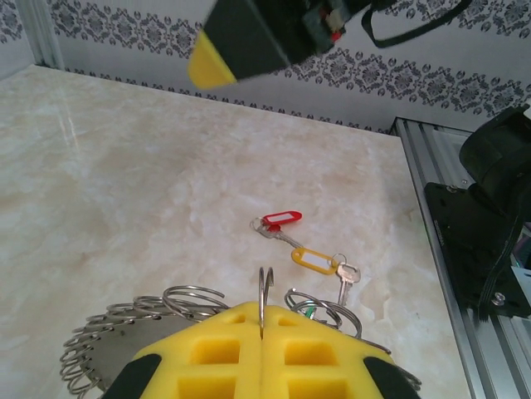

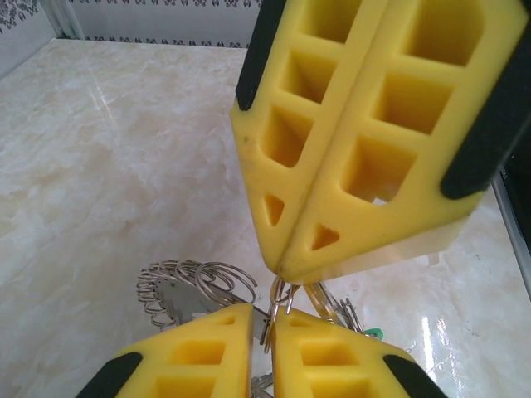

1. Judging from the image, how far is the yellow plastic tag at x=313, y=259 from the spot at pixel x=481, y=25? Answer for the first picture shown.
about 48.2 centimeters
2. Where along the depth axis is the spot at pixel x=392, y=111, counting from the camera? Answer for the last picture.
about 6.0 centimeters
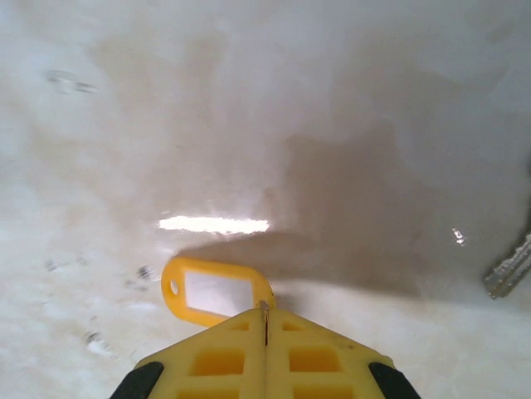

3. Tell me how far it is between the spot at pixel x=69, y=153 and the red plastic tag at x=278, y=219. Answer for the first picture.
about 29.5 centimeters
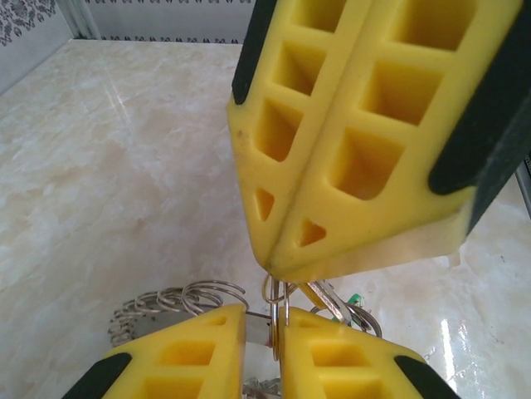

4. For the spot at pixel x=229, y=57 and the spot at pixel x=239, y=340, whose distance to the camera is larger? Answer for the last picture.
the spot at pixel x=229, y=57
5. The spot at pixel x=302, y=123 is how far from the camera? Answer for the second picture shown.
about 6.6 centimeters
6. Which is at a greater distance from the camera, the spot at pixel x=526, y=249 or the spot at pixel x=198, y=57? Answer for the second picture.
the spot at pixel x=198, y=57
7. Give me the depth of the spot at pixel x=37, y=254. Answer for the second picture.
about 30.7 centimeters
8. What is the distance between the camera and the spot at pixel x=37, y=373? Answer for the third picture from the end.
about 24.0 centimeters
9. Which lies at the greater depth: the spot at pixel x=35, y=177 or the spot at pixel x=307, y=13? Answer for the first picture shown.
the spot at pixel x=35, y=177
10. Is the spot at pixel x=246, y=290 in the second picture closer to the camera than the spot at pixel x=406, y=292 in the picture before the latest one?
nope
